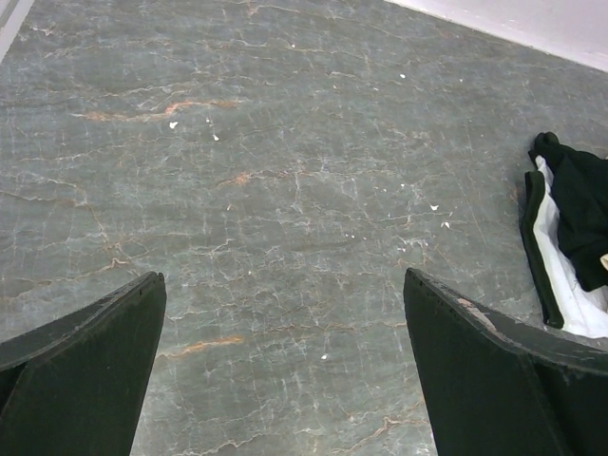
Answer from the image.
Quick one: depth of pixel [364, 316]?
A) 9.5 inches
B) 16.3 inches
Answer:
B
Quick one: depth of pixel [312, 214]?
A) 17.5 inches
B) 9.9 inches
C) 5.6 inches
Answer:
A
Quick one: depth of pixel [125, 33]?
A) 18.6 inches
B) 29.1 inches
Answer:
A
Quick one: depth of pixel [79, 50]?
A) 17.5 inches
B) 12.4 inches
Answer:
A
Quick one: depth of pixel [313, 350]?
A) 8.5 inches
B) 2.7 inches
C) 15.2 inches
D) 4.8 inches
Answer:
C
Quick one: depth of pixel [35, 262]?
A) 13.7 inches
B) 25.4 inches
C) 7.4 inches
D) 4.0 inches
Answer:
A
